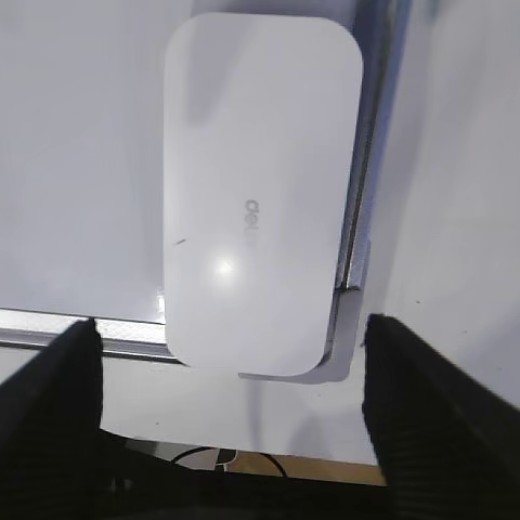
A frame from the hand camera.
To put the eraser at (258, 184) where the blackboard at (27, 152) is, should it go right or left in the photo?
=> left
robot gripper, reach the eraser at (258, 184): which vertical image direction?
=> up
